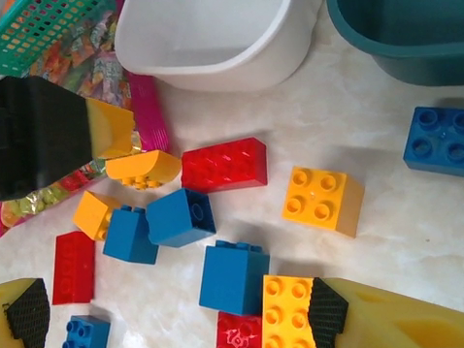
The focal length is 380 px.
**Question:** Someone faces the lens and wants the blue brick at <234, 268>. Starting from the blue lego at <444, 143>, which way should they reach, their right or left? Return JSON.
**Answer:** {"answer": "right"}

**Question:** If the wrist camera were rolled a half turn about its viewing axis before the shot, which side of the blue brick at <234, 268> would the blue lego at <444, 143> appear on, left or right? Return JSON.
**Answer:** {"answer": "left"}

